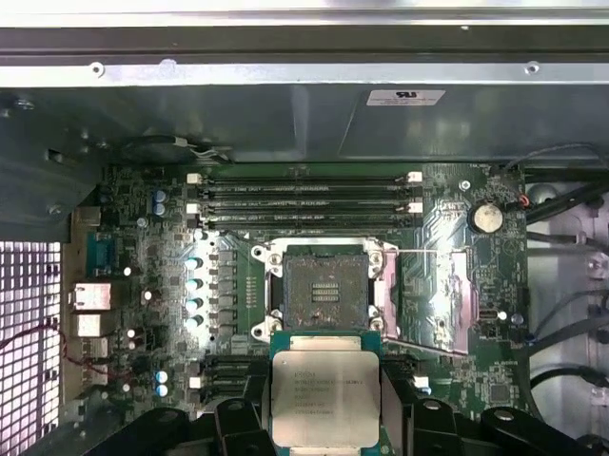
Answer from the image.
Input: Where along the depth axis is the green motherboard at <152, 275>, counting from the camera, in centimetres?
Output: 26.6 cm
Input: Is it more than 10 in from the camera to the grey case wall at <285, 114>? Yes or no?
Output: No
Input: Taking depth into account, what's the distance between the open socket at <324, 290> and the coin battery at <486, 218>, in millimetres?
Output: 124 mm
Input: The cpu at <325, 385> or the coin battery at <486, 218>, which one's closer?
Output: The cpu
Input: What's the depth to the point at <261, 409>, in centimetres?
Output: 12.0 cm
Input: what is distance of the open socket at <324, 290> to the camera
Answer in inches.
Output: 10.3 in
